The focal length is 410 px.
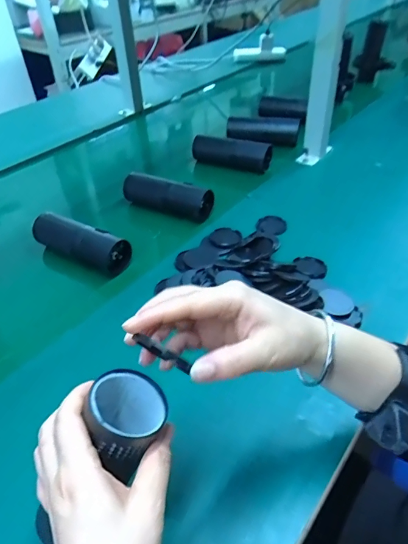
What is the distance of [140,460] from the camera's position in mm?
265

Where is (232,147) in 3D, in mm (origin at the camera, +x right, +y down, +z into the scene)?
(59, -259, 847)

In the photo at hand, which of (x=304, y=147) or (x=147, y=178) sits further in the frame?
(x=304, y=147)

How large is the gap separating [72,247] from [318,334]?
42.7 cm

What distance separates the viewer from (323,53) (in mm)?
710

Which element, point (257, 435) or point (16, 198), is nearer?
point (257, 435)

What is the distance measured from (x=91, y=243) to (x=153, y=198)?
17.2cm

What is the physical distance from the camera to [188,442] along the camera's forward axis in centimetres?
40.8

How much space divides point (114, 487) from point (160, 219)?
21.81 inches

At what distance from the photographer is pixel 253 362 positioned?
0.867 feet

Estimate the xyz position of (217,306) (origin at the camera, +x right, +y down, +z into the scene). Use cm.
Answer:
(0.9, 2.4, 27.7)

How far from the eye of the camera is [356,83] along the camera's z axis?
4.491 feet

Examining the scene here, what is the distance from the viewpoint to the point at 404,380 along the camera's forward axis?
323mm

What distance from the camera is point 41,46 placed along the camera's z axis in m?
1.96

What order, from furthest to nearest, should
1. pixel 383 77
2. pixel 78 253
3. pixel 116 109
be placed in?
pixel 383 77 > pixel 116 109 > pixel 78 253

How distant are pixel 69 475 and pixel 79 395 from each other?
56 millimetres

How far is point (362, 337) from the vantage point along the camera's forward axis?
1.097 feet

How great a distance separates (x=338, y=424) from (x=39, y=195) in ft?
6.82

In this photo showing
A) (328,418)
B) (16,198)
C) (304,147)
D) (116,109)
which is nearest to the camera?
(328,418)

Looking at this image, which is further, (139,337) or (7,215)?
(7,215)

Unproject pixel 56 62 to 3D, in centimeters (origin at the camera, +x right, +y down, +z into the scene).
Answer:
(-67.9, -96.4, 187.8)

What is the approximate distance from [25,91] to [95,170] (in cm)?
48.2

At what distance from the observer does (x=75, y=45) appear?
1894mm
